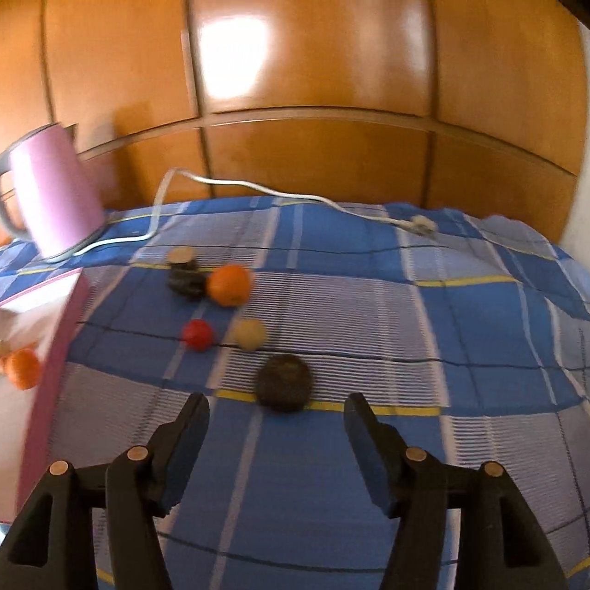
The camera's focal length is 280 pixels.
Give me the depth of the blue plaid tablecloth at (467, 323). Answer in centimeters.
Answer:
Around 23.3 cm
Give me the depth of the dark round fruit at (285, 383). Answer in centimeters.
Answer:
Around 17.9 cm
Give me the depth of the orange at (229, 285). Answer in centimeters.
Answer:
Around 24.8 cm
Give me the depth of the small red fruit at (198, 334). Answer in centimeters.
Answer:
Around 22.1 cm
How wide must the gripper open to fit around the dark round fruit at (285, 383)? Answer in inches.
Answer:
Around 1.5 in
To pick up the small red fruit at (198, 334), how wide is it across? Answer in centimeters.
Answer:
Around 2.5 cm
